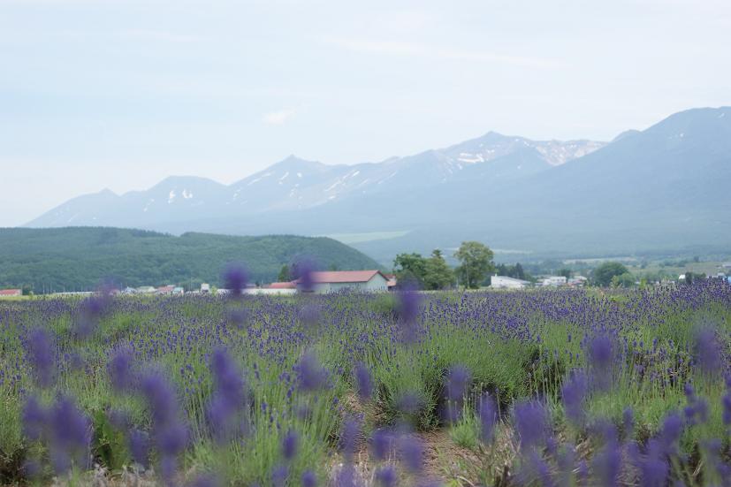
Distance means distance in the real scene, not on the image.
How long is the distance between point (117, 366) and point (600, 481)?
8.46 feet

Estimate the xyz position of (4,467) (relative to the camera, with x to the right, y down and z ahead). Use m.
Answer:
(-1.97, 1.23, 4.11)

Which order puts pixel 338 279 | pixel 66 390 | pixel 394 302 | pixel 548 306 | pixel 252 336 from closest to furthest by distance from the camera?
pixel 66 390 → pixel 252 336 → pixel 548 306 → pixel 394 302 → pixel 338 279

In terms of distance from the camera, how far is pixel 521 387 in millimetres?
5203

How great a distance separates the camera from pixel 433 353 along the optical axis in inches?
208

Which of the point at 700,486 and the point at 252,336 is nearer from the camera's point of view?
the point at 700,486

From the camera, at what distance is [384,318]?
7277 mm

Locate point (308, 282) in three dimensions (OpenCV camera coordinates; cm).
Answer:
(-43, 30, 575)

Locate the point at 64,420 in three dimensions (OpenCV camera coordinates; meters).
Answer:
(-1.15, 0.67, 2.87)

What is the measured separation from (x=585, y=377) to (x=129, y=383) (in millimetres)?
2572

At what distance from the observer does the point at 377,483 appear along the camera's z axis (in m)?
3.01

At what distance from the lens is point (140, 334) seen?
21.3 ft

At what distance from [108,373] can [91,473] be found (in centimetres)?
117

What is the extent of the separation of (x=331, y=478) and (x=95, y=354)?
295cm

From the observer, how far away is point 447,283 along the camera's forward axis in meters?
54.1

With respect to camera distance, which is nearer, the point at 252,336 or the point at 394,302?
the point at 252,336

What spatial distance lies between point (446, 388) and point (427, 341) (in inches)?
15.9

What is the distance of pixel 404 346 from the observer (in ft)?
17.9

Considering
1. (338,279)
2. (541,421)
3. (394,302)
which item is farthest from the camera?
(338,279)

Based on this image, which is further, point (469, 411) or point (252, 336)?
point (252, 336)

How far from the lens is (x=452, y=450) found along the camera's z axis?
4.60 metres

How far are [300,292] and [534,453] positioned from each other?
4.45 metres

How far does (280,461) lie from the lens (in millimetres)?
3154
